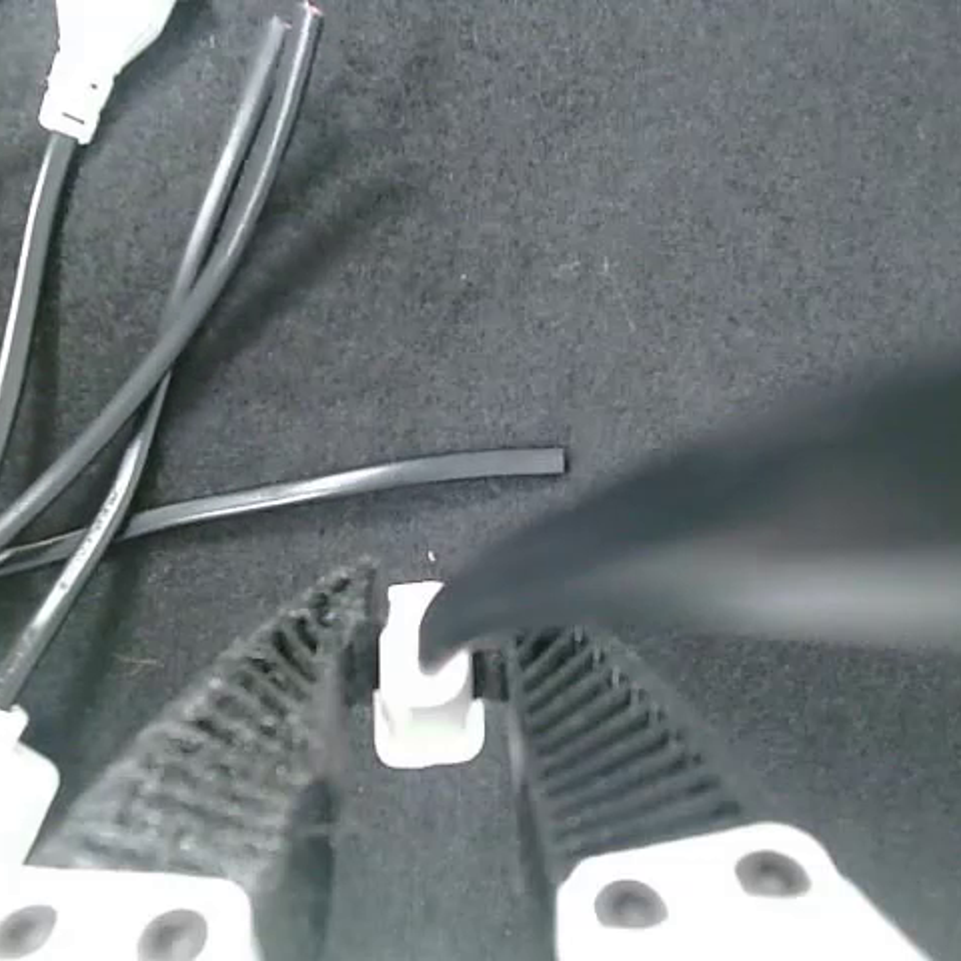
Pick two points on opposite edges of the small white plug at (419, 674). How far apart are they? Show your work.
Real size ≈ 1.2 cm
Endpoints: (379, 674), (471, 674)
Size in pixels = 471 - 379 = 92 px
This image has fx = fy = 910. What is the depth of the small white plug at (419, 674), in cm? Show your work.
Depth = focal length · real size / size in pixels = 910 · 1.2 / 92 = 11.9 cm
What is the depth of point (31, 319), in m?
0.173
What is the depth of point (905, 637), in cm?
15.8
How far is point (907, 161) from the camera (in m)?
0.167
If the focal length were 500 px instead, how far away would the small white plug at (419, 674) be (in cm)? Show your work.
Depth = focal length · real size / size in pixels = 500 · 1.2 / 92 = 6.5 cm
